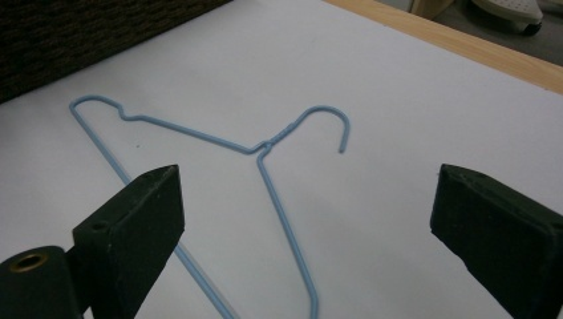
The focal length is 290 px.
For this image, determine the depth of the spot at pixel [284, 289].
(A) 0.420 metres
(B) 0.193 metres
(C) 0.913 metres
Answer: (B) 0.193 metres
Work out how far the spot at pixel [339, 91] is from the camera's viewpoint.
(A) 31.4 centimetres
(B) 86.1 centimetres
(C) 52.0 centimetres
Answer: (A) 31.4 centimetres
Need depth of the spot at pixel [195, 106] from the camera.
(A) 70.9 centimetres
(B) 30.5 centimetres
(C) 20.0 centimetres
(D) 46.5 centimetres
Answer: (B) 30.5 centimetres
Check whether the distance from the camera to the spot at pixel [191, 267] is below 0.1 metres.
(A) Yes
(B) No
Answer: (B) No
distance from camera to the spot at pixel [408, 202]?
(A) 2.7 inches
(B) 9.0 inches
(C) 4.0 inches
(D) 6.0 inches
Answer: (B) 9.0 inches
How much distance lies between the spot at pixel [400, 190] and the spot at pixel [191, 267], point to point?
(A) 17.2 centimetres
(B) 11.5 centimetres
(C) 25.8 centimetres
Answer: (A) 17.2 centimetres
